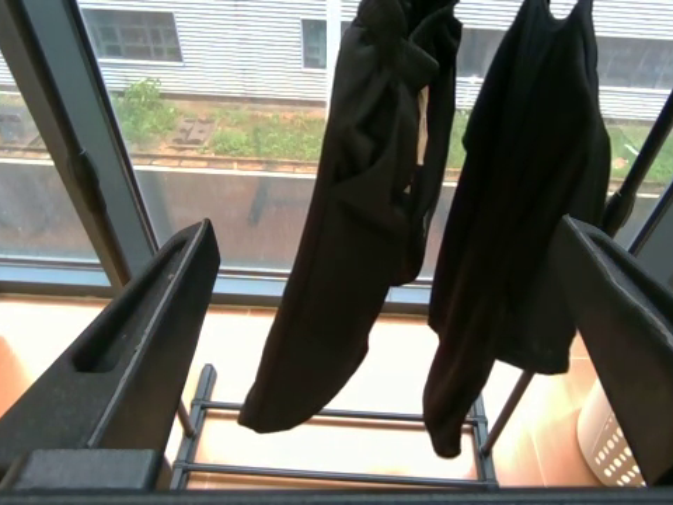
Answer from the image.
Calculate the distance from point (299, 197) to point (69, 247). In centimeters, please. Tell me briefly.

Roughly 84 cm in a straight line.

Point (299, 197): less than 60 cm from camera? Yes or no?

no

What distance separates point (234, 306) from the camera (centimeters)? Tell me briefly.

Depth: 154 cm.

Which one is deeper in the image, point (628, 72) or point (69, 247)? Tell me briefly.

Point (69, 247).

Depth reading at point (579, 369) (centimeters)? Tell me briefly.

I'd estimate 138 cm.

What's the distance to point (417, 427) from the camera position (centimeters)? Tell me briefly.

The depth is 123 cm.

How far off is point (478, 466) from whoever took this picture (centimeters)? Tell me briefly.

Approximately 115 cm.

